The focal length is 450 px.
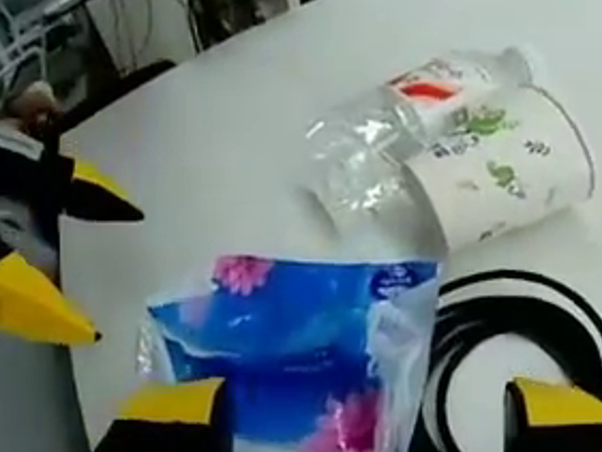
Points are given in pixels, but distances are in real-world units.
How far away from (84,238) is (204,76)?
22.3 cm

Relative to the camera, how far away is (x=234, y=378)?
0.601ft

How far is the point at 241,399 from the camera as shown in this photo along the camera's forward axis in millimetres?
180

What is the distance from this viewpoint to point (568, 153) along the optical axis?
0.594 feet

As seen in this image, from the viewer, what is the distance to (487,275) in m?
0.193

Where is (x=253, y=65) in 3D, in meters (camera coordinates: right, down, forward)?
(-0.051, -0.163, 0.442)

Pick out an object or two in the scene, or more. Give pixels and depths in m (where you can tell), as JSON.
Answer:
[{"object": "coiled black cable", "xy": [517, 369]}, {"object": "bottle", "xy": [399, 123], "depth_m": 0.235}, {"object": "tissue pack", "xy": [292, 369], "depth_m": 0.168}]

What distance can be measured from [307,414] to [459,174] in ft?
0.400

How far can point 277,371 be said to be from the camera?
0.172 m

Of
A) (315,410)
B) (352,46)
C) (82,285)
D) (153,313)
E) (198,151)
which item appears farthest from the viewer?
(352,46)

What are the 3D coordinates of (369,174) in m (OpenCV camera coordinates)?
(0.038, -0.029, 0.251)

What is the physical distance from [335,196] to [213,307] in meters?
0.095

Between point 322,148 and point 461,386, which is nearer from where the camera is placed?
point 461,386

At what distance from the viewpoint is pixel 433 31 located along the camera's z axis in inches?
15.37

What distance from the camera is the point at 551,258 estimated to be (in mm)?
206

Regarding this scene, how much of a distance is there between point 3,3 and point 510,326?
432.2 cm

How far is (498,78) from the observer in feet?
0.799

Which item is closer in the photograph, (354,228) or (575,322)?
(575,322)
